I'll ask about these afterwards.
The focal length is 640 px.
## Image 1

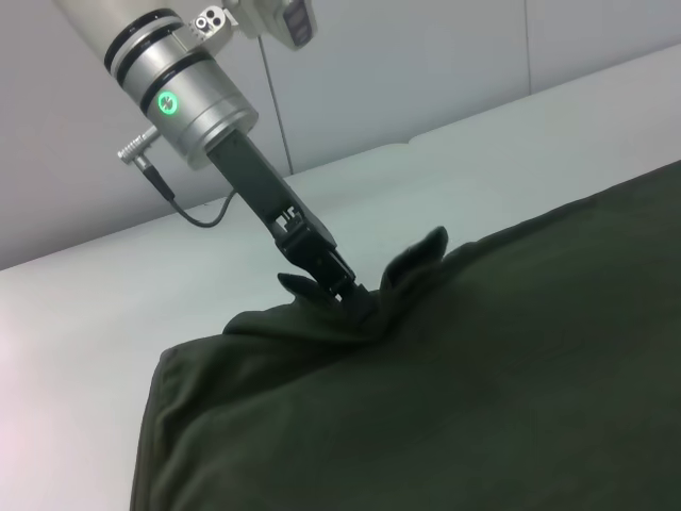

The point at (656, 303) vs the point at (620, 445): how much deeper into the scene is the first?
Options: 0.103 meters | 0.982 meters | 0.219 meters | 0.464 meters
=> 0.103 meters
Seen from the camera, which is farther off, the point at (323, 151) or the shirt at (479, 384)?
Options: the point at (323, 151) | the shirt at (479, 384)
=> the point at (323, 151)
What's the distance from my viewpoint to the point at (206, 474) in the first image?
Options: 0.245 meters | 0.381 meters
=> 0.381 meters
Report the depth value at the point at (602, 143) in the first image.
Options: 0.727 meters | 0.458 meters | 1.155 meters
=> 0.727 meters
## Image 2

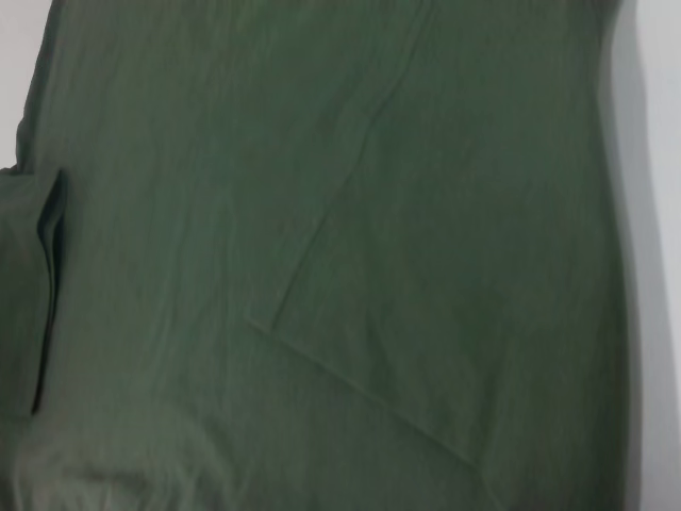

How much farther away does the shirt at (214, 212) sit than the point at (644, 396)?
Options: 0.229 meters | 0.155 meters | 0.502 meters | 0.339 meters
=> 0.155 meters
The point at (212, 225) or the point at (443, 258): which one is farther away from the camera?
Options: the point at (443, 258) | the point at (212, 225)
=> the point at (212, 225)
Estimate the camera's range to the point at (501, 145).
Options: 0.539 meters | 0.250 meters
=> 0.250 meters
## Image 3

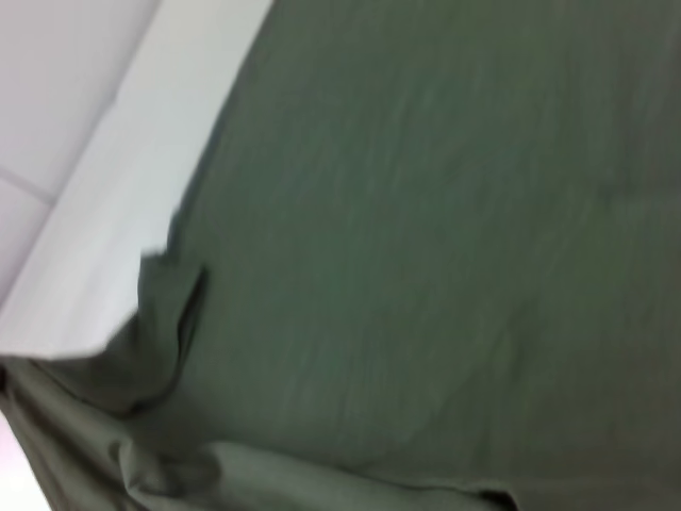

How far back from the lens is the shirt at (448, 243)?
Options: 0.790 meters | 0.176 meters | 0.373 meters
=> 0.373 meters
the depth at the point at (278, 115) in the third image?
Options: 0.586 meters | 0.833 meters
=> 0.586 meters
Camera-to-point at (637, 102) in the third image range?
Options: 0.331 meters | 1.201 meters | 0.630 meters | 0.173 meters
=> 0.331 meters
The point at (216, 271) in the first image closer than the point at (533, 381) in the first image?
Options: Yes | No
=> No
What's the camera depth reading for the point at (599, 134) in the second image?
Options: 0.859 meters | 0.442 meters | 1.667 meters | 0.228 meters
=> 0.228 meters
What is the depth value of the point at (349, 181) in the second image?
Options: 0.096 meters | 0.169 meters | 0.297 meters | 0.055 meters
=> 0.297 meters
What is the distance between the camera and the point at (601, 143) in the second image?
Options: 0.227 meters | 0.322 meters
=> 0.227 meters
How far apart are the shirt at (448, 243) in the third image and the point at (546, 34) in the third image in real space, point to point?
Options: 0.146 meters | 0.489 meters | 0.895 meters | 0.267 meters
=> 0.146 meters
